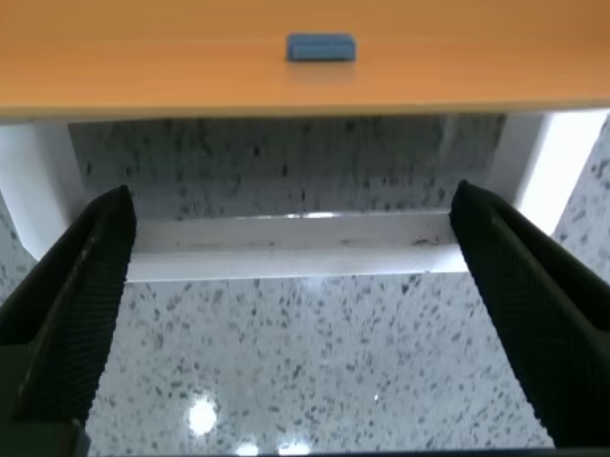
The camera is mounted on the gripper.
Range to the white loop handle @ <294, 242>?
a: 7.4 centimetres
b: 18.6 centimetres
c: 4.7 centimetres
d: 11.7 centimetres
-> d
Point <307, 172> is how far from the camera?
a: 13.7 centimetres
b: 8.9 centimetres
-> a
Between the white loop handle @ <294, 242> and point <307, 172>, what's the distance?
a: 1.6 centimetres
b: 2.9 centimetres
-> b
